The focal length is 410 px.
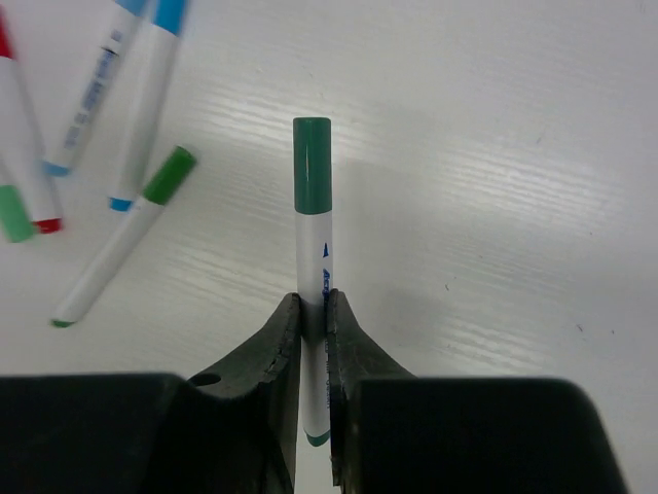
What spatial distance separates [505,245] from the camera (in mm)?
193

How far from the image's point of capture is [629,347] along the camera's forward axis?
192 mm

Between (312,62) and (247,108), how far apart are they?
0.126ft

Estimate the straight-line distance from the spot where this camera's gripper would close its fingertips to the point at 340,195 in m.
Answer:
0.069

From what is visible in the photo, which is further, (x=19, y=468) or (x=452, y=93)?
(x=452, y=93)

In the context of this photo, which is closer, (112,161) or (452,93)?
(452,93)

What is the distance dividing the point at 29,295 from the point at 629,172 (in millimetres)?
317

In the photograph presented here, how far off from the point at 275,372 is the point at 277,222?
0.437 feet

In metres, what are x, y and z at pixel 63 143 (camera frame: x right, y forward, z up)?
(-0.139, 0.209, 0.055)

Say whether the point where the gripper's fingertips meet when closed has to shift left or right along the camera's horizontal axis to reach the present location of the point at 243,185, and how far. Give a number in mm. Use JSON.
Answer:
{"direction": "left", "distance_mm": 39}

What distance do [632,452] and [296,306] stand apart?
0.193m

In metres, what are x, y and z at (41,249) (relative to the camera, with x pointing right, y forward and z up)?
(-0.161, 0.223, 0.000)

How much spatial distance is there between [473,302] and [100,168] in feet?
0.670

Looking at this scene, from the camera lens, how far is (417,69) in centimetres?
18.8

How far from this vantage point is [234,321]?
0.706 ft

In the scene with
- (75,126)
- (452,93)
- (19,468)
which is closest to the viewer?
(19,468)

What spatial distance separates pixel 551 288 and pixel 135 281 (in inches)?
8.40

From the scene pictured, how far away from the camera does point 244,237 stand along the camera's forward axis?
208 mm

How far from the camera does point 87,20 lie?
0.667 ft

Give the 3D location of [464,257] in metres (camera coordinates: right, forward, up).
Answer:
(0.064, 0.196, -0.004)

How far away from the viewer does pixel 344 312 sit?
122mm

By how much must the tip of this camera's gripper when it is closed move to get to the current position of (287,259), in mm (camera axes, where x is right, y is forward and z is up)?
(-17, 58, 14)

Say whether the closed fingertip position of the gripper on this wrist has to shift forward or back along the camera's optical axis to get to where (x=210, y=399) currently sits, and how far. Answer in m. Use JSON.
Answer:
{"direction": "back", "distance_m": 0.109}

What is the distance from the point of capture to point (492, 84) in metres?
0.185

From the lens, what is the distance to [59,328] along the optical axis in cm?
22.9

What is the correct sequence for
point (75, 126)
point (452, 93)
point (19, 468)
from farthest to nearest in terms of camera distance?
point (75, 126), point (452, 93), point (19, 468)

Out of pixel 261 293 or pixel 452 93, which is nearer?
pixel 452 93
